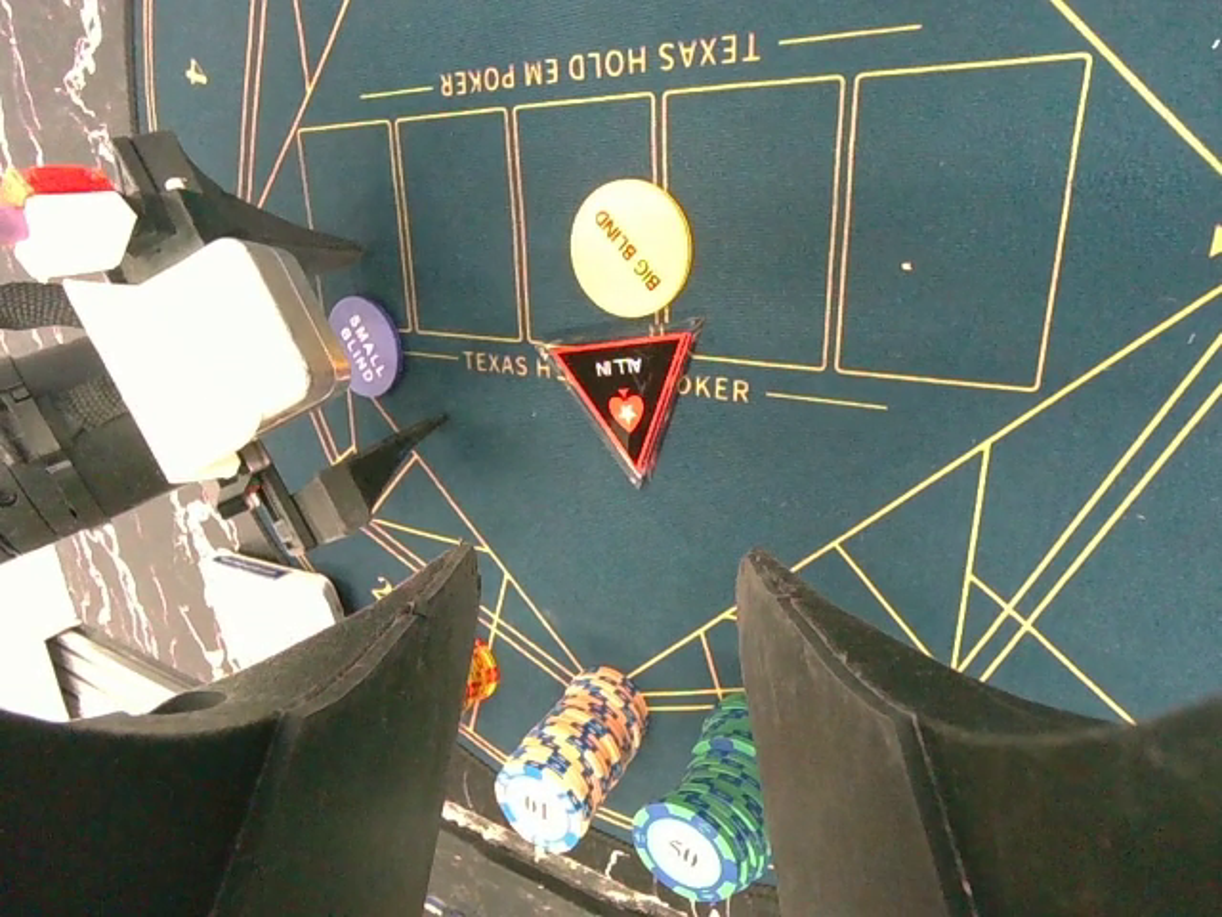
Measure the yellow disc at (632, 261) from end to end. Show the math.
Real size ≈ 4.8 cm
Opposite edges: (632, 178), (632, 318)
Size in the image = 318 - 178 = 140 px
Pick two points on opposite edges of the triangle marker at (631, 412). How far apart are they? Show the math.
Real size ≈ 5.6 cm
Opposite edges: (622, 339), (640, 483)
Size in the image = √((640 - 622)² + (483 - 339)²) = 145 px
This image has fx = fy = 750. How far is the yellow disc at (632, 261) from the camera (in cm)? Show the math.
Depth = focal length × real size / size in the image = 750 × 4.8 / 140 = 25.7 cm
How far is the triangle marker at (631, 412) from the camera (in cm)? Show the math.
Depth = focal length × real size / size in the image = 750 × 5.6 / 145 = 29.0 cm
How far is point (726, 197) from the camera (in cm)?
24.8
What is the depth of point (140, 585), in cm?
57.8
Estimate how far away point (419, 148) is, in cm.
30.8
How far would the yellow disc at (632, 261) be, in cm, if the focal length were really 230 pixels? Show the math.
Depth = focal length × real size / size in the image = 230 × 4.8 / 140 = 7.9 cm
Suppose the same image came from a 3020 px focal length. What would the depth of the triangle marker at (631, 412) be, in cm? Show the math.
Depth = focal length × real size / size in the image = 3020 × 5.6 / 145 = 116.6 cm
